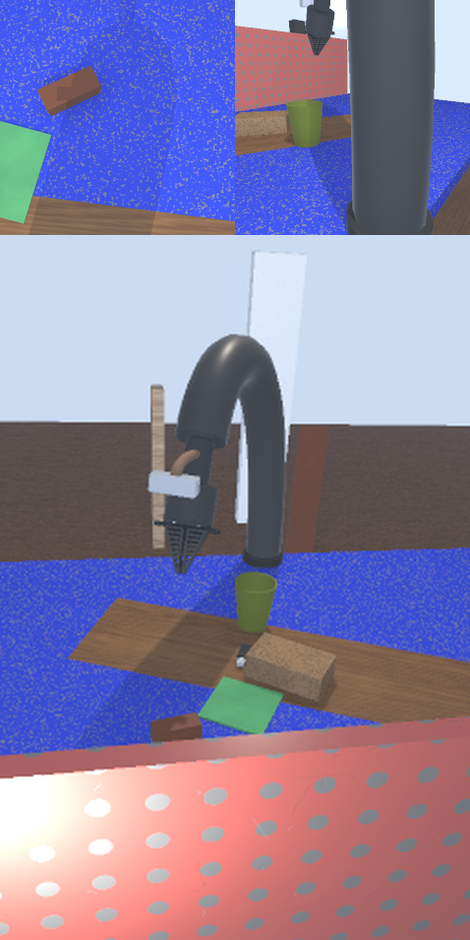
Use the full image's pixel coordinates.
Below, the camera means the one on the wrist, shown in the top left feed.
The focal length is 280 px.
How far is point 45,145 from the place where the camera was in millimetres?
317

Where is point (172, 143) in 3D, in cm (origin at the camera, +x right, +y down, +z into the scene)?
(6.7, 3.1, 33.6)

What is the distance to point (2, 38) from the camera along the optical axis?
13.43 inches

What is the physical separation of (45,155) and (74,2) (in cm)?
20.1

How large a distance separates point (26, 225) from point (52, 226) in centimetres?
2.9

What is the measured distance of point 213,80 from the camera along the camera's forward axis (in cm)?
35.7

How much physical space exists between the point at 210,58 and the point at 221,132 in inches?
3.83

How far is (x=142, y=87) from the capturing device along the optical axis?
1.135 feet

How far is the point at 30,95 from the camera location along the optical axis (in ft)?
1.08

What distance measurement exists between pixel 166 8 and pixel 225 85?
0.13 metres

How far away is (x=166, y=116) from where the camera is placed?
34.1 centimetres

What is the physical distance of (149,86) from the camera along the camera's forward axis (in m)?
0.35

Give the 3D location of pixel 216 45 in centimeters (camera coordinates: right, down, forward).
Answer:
(12.9, -9.4, 36.6)

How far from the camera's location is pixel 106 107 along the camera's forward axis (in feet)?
1.10
